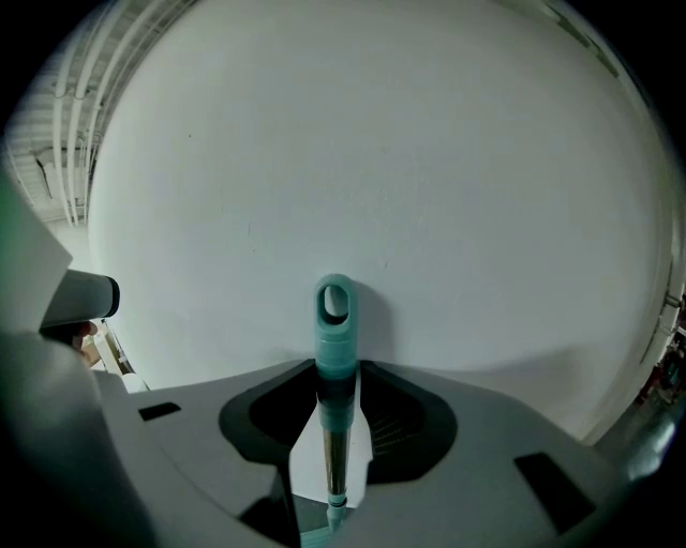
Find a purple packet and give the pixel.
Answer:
not visible
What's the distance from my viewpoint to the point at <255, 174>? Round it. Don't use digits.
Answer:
eight centimetres
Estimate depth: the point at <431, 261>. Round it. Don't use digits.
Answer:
seven centimetres
